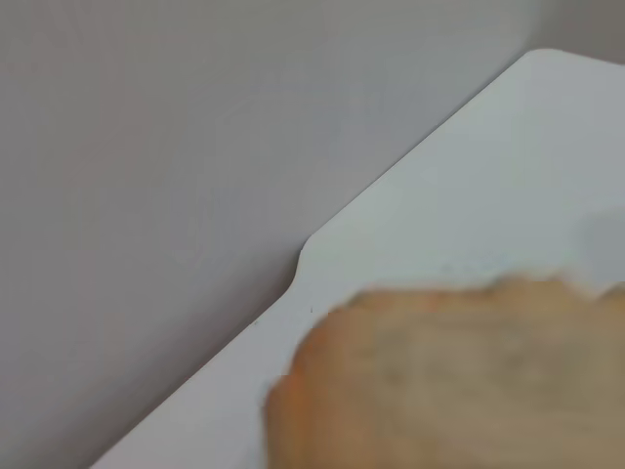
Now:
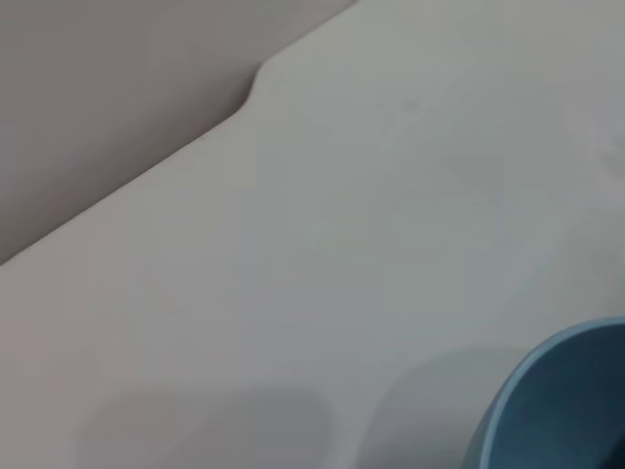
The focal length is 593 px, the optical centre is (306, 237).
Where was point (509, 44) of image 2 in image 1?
[526, 197]
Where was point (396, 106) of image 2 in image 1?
[429, 270]
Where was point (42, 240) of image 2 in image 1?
[121, 442]
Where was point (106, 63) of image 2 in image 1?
[170, 278]
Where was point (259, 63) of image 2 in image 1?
[299, 243]
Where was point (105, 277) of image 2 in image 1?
out of view
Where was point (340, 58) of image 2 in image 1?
[371, 229]
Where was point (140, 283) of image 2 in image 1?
out of view
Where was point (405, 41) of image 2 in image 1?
[429, 205]
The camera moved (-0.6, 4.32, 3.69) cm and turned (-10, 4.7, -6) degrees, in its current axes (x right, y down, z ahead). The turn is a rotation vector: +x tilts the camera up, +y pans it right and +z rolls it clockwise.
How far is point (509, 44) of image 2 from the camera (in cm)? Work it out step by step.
Match in image 1: (526, 197)
Lens distortion: small
With the camera's turn undone = (526, 197) rotated by (10, -4.7, 6) degrees = (485, 114)
Disparity in y = 114 − 44 = 70 px
Pixels from centre = 114 − 237 = -123 px
Depth = (focal length × move down − pixels from centre × move ahead) / disparity = (593 × 4.32 − (-123) × 3.69) / 70 = (2561.76 − (-453.87)) / 70 = 3015.63 / 70 = 43.1 cm
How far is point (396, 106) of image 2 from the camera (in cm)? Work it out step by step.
Match in image 1: (429, 270)
Lens distortion: small
With the camera's turn undone = (429, 270) rotated by (10, -4.7, 6) degrees = (381, 177)
Disparity in y = 177 − 106 = 71 px
Pixels from centre = 177 − 237 = -60 px
Depth = (focal length × move down − pixels from centre × move ahead) / disparity = (593 × 4.32 − (-60) × 3.69) / 71 = (2561.76 − (-221.4)) / 71 = 2783.16 / 71 = 39.2 cm
